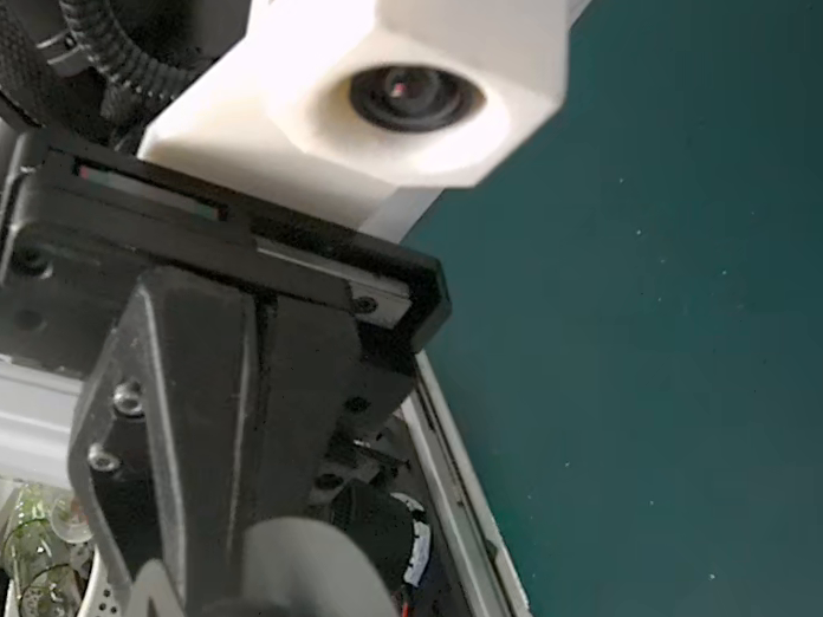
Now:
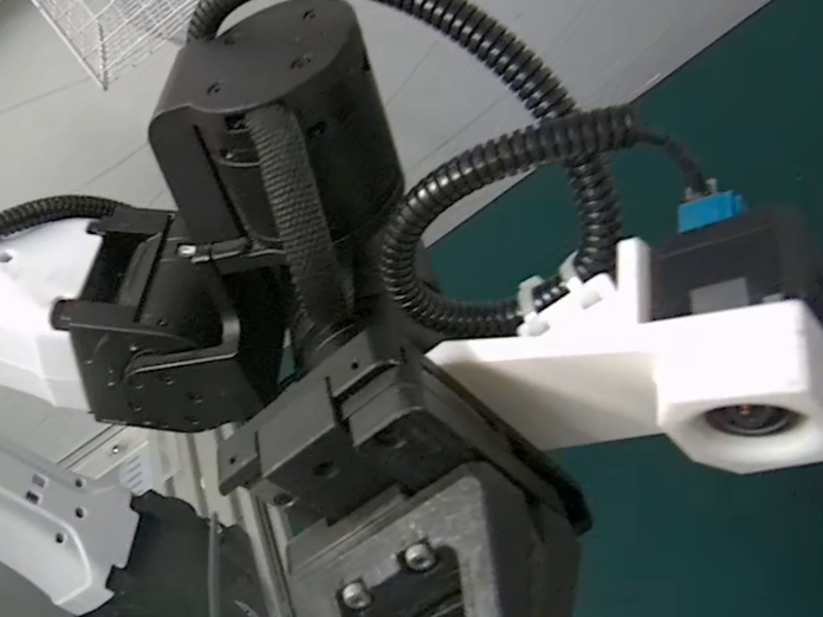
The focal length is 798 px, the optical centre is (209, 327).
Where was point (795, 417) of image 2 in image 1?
moved
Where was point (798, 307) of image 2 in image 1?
moved
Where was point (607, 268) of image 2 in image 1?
moved
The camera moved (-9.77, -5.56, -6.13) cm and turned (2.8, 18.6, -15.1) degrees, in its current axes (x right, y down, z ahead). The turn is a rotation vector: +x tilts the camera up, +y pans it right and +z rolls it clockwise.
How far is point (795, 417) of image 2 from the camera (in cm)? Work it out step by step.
Same point in image 1: it moved, so can't triangulate
Depth by eye: about 16.3 cm
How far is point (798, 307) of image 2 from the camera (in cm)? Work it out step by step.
Same point in image 1: it moved, so can't triangulate
Depth by eye: about 15.7 cm
